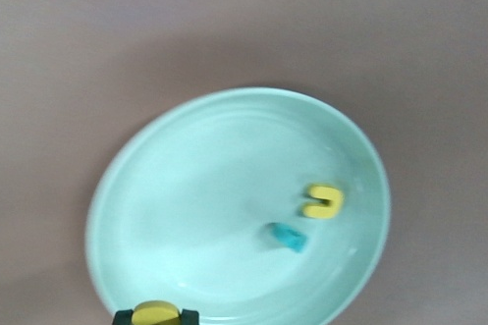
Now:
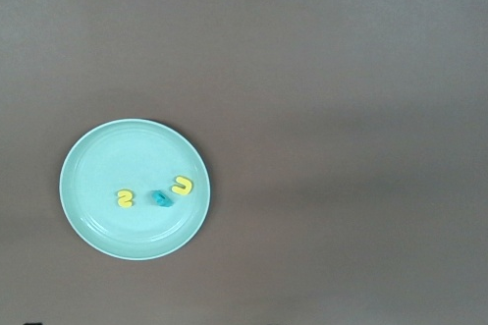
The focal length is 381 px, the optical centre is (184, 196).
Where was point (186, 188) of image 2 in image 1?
[331, 203]
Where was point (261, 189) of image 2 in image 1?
[461, 167]
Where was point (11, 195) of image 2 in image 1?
[2, 303]
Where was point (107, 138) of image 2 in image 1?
[165, 149]
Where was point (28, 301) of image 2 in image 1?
out of view
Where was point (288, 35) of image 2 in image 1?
out of view
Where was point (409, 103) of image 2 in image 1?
out of view
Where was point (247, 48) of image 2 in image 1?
out of view
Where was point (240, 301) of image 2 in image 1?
out of view
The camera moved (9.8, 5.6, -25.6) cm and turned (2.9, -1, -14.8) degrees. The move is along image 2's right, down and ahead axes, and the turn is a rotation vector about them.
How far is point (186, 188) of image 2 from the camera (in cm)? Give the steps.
Match in image 1: (331, 203)
Lens distortion: small
Without the rotation = (331, 203) rotated by (-2.9, 1, 14.8) degrees = (330, 261)
Parallax in x = 330 - 186 = 144 px
Pixels from centre = 330 - 184 = 146 px
Depth = (focal length · move right - pixels from centre · move ahead) / parallax = (381 · 9.8 - 146 · (-25.6)) / 144 = (3733.8 - (-3737.6)) / 144 = 7471.4 / 144 = 51.9 cm
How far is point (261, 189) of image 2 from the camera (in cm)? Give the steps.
Match in image 1: (461, 167)
Lens distortion: small
Without the rotation = (461, 167) rotated by (-2.9, 1, 14.8) degrees = (468, 259)
Parallax in x = 468 - 261 = 207 px
Pixels from centre = 468 - 184 = 284 px
Depth = (focal length · move right - pixels from centre · move ahead) / parallax = (381 · 9.8 - 284 · (-25.6)) / 207 = (3733.8 - (-7270.4)) / 207 = 11004.2 / 207 = 53.2 cm
